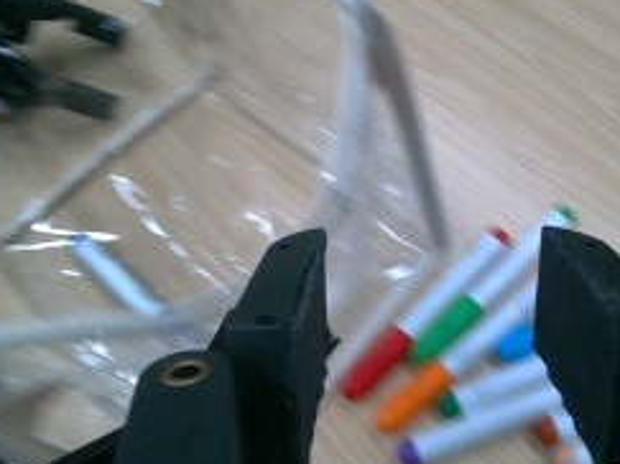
depth of the surface at (524, 429) (cm) = 28
depth of the surface at (440, 36) (cm) = 43
camera depth of the scattered markers at (460, 319) (cm) = 30
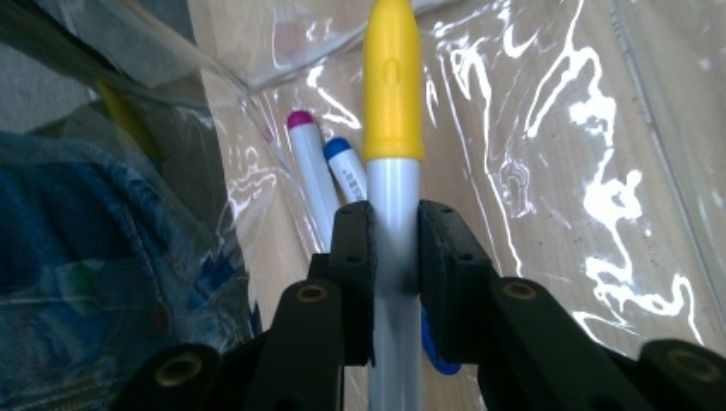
depth of the yellow-capped marker at (392, 129) (cm) = 11
depth of the surface at (569, 293) (cm) = 19
camera depth of the surface at (226, 67) (cm) = 21
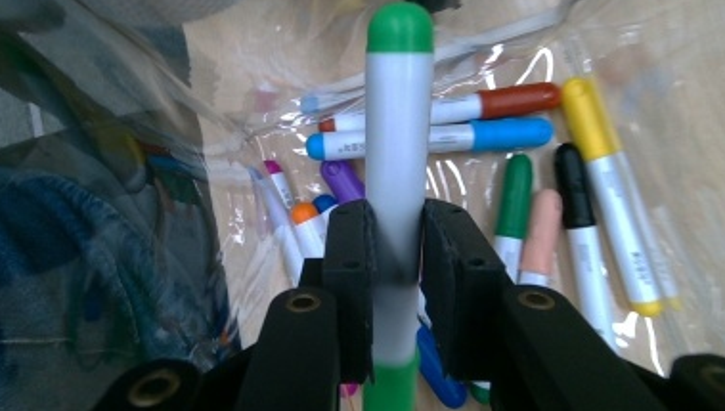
depth of the dozen markers at (519, 134) (cm) = 22
depth of the surface at (289, 92) (cm) = 24
camera depth of the surface at (458, 31) (cm) = 25
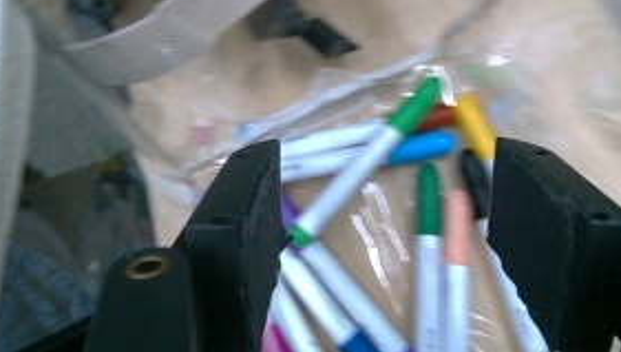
depth of the markers at (365, 167) (cm) = 30
depth of the surface at (436, 12) (cm) = 34
camera depth of the surface at (239, 308) (cm) = 8
